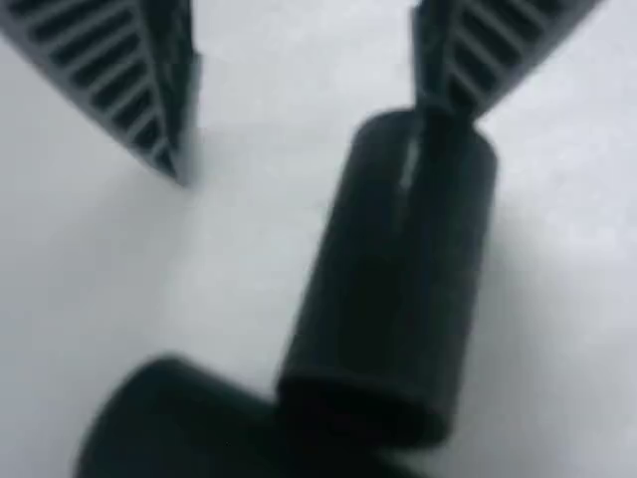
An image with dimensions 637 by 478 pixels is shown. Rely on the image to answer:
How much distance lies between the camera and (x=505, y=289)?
148 millimetres

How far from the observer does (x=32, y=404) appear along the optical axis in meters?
0.18

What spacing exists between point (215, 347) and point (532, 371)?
0.12m

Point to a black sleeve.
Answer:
[398,270]

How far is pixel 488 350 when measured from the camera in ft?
0.53

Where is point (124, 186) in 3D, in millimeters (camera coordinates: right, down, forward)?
(-55, -13, 132)

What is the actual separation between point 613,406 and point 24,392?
0.754 ft

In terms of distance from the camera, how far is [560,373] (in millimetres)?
167

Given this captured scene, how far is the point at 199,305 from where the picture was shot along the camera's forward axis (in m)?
0.15

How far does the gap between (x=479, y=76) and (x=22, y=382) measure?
193 mm

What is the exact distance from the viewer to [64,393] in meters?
0.18

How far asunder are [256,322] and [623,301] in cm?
12.2

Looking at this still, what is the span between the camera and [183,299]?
0.502 ft

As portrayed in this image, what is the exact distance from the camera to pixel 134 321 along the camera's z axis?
158 millimetres

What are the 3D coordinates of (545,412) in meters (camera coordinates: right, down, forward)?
(0.090, 0.070, 0.175)
